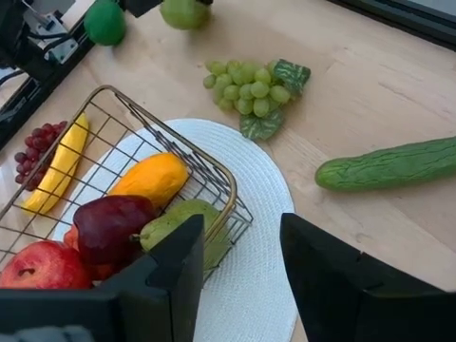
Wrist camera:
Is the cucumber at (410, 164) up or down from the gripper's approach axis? down
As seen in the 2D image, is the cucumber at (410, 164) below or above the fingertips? above
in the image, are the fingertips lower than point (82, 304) no
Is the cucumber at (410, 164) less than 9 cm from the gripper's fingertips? no
